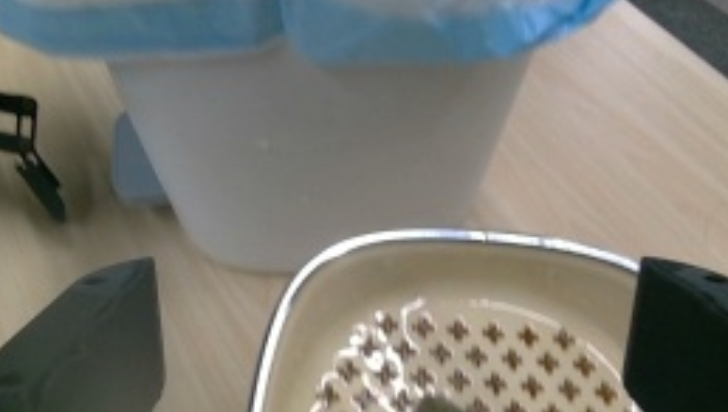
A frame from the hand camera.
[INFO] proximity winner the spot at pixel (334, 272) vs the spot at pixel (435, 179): spot at pixel (334, 272)
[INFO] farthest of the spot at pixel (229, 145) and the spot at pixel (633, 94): spot at pixel (633, 94)
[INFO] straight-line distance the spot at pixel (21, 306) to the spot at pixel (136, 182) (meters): 0.093
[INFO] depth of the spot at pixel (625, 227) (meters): 0.375
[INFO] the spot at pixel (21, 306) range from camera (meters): 0.326
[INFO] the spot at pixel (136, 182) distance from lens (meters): 0.338
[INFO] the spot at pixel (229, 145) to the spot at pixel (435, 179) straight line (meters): 0.098
